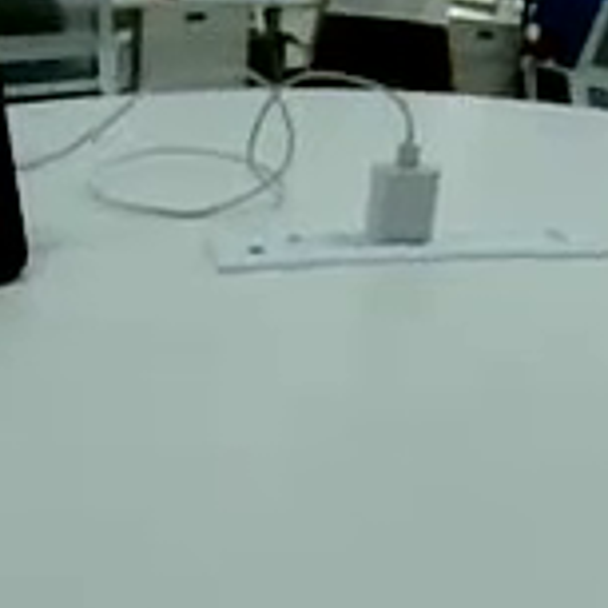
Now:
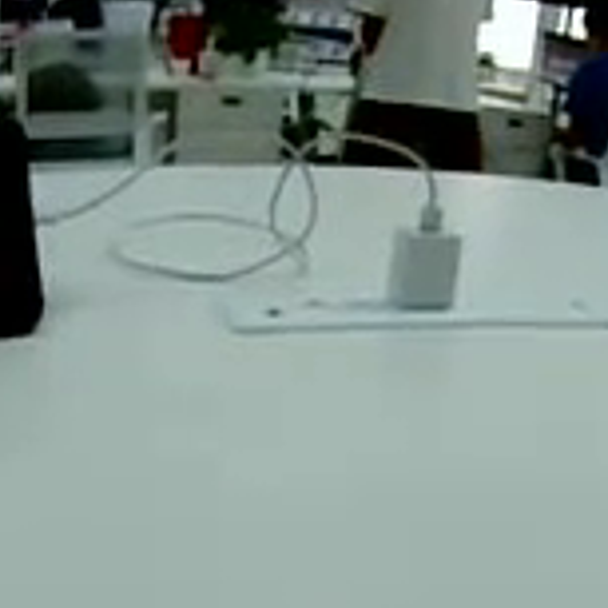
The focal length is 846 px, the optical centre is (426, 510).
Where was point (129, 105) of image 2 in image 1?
[93, 25]
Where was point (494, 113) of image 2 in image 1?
[464, 24]
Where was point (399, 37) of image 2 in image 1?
out of view
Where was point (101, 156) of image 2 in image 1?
[71, 84]
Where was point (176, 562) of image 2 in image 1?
[177, 511]
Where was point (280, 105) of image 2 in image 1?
[246, 18]
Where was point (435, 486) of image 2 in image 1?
[419, 427]
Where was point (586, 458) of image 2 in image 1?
[563, 395]
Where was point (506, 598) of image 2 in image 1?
[490, 537]
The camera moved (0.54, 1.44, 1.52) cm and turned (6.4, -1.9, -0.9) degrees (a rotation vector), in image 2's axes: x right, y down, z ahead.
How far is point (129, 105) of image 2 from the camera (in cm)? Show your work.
Match in image 1: (93, 25)
Lens distortion: too large to triangulate
Depth by eye ≈ 264.3 cm
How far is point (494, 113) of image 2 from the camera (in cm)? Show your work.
Match in image 1: (464, 24)
Lens distortion: too large to triangulate
Depth by eye ≈ 326.1 cm
